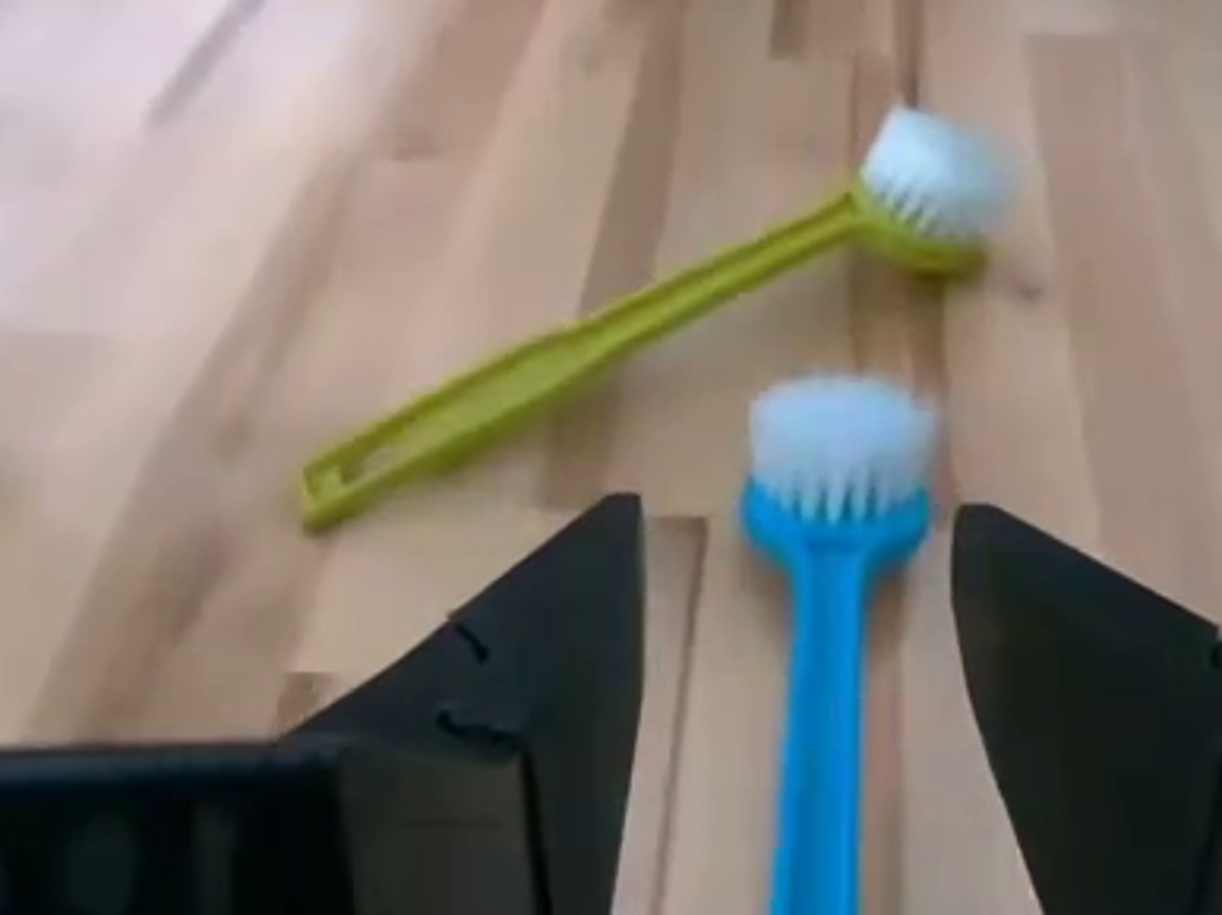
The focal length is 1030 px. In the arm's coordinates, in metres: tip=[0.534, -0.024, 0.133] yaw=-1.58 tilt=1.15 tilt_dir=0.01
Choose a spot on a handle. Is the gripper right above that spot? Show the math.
Handle: at (816, 717)
Going straight down, the gripper lands at: (809, 875)
Offset right in the picture ≈ 0.003 m
Offset up in the picture ≈ 0.028 m
Picture right, in the arm's axes = (cos(yaw), sin(yaw)) = (cos(-1.58), sin(-1.58)) = (-0.009, -1.000)
Picture up, in the arm's axes = (-sin(yaw), cos(yaw)) = (1.000, -0.009)
Move = offset right * picture right + offset up * picture up = 0.003 * (-0.009, -1.000) + 0.028 * (1.000, -0.009) = (0.028, -0.003) m
Goal = tip + move = (0.534, -0.024) + (0.028, -0.003) = (0.562, -0.027) m
Length of the move = sqrt(0.028^2 + (-0.003)^2) = 0.028 m
Lined up (within 0.02 m)? 0.028 >= 0.02, so no
